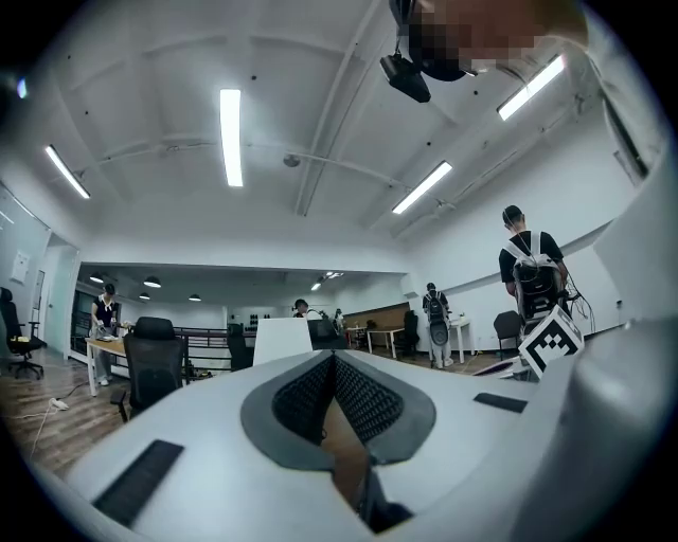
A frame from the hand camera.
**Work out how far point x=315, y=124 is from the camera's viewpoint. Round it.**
Point x=315, y=124 sits about 1.8 m away.

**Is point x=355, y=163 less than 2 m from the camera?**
No.

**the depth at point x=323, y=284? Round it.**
Close to 6.0 m.

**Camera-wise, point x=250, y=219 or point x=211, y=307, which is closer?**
Point x=250, y=219 sits closer.

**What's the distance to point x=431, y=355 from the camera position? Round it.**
Somewhere near 3.0 m.

